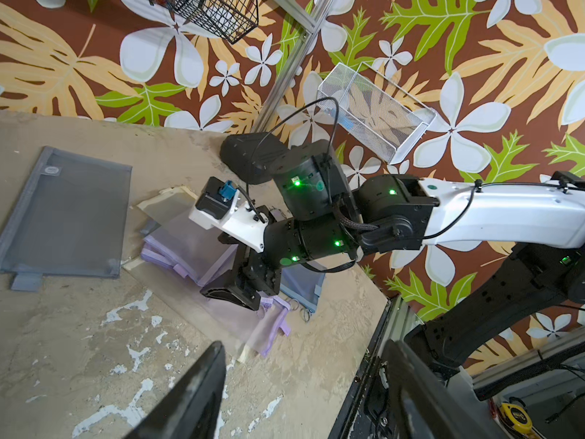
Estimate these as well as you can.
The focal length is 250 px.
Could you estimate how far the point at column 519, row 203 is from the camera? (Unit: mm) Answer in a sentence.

The point at column 519, row 203 appears at a camera distance of 244 mm.

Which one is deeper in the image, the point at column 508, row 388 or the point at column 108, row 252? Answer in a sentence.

Out of the point at column 108, row 252 and the point at column 508, row 388, the one further from the camera is the point at column 508, row 388.

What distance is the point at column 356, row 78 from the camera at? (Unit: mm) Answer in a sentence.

The distance between the lens and the point at column 356, row 78 is 715 mm.

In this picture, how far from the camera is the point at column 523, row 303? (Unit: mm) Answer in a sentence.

The estimated depth of the point at column 523, row 303 from the camera is 317 mm.

